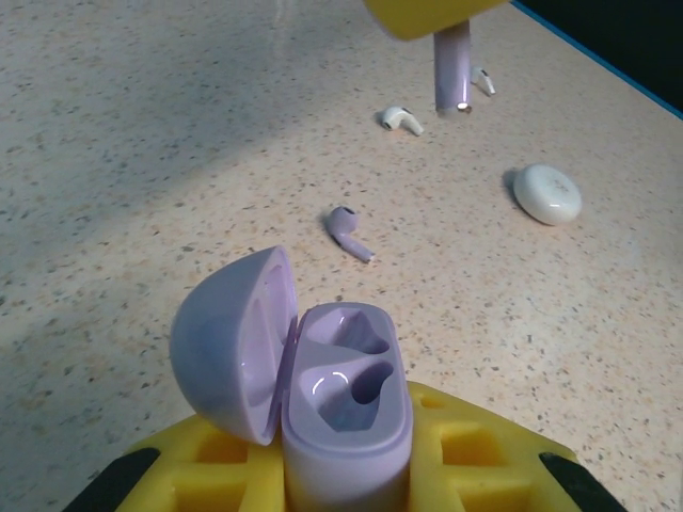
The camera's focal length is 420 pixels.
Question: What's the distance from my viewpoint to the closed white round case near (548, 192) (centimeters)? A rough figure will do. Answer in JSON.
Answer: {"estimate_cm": 28}

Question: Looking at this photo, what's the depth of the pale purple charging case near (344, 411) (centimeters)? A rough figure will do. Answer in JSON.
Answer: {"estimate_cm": 7}

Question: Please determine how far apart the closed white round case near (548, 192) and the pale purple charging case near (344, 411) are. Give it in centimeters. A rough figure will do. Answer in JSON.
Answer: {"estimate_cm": 26}

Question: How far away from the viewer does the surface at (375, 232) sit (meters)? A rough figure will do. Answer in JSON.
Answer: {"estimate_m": 0.23}

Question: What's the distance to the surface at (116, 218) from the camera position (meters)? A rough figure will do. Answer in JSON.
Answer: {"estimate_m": 0.19}

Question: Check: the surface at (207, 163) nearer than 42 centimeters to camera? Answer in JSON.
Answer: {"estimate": true}

